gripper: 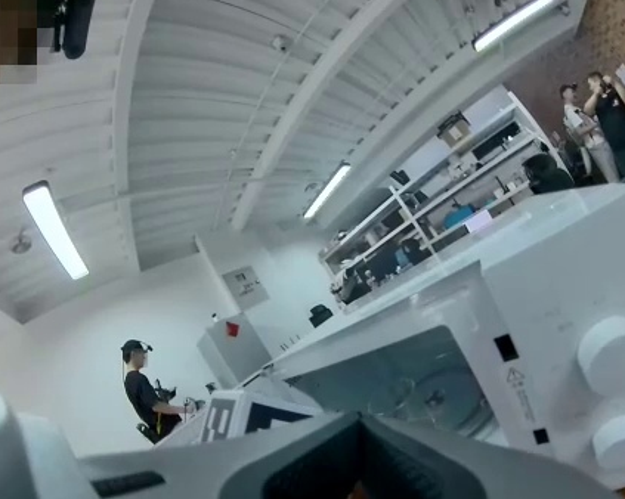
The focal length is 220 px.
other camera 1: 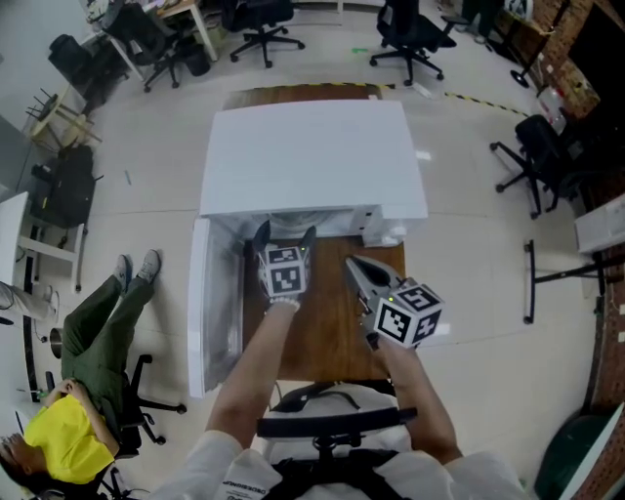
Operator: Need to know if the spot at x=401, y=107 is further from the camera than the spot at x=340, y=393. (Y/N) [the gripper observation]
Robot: Y
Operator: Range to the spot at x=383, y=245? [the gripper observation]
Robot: 3.45 m
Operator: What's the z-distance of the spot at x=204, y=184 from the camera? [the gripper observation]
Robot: 2.45 m
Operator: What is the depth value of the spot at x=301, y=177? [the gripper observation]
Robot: 3.38 m
